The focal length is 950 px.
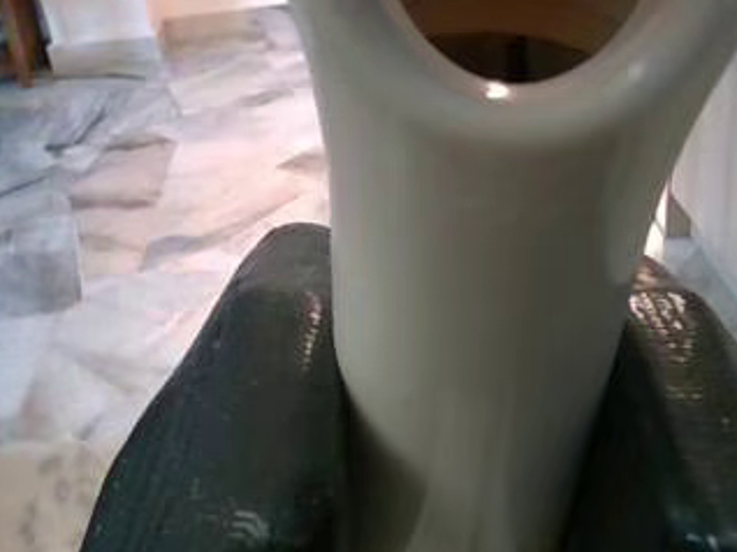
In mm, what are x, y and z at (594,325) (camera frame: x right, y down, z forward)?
(15, 3, 64)

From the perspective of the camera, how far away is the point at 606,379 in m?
0.07

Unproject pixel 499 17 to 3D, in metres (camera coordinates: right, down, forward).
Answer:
(0.010, -0.019, 0.068)

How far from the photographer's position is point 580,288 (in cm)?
6.1

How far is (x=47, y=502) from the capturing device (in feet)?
3.87

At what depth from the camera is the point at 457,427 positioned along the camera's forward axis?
0.07m

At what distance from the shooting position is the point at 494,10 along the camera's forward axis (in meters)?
0.07

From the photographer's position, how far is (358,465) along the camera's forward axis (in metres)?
0.07

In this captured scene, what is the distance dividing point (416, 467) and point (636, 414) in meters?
0.02

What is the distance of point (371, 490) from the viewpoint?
7.4cm

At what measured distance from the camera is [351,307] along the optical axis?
0.07m

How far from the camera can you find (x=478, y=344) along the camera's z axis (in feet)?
0.20

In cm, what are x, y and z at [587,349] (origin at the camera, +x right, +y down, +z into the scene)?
(1.5, 0.5, 6.5)
